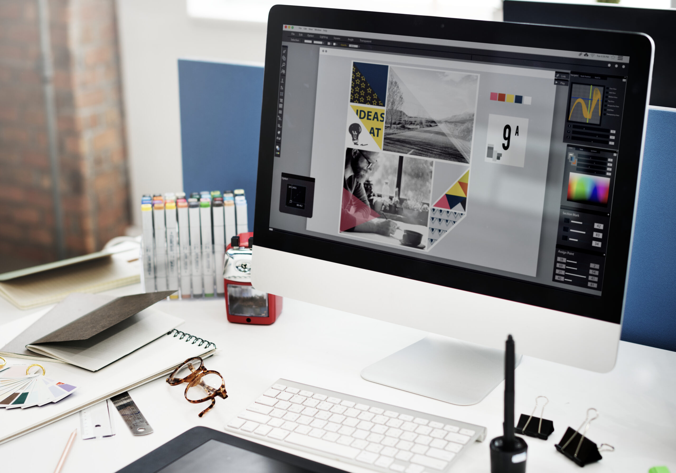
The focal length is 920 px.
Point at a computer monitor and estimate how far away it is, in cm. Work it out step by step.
Pixel: (453, 185)
Edge pixels: (263, 93), (625, 269)
Size in the image = sqrt((625 - 263)^2 + (269 - 93)^2) = 403 px
True size: about 47.2 cm
Depth = focal length * true size / size in the image = 920 * 47.2 / 403 = 107.8 cm
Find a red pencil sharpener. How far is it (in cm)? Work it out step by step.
Pixel: (243, 287)
Edge pixels: (232, 237), (257, 324)
Size in the image = sqrt((257 - 232)^2 + (324 - 237)^2) = 91 px
True size: about 12.5 cm
Depth = focal length * true size / size in the image = 920 * 12.5 / 91 = 126.4 cm
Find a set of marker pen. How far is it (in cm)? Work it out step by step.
Pixel: (188, 240)
Edge pixels: (156, 290), (220, 191)
Size in the image = sqrt((220 - 156)^2 + (290 - 191)^2) = 118 px
True size: about 17.3 cm
Depth = focal length * true size / size in the image = 920 * 17.3 / 118 = 134.9 cm
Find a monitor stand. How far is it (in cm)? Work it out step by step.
Pixel: (443, 369)
Edge pixels: (363, 369), (517, 365)
Size in the image = sqrt((517 - 363)^2 + (369 - 365)^2) = 154 px
True size: about 19.2 cm
Depth = focal length * true size / size in the image = 920 * 19.2 / 154 = 114.7 cm
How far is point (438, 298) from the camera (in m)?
1.10
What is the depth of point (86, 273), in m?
1.42
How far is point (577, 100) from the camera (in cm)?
101.4
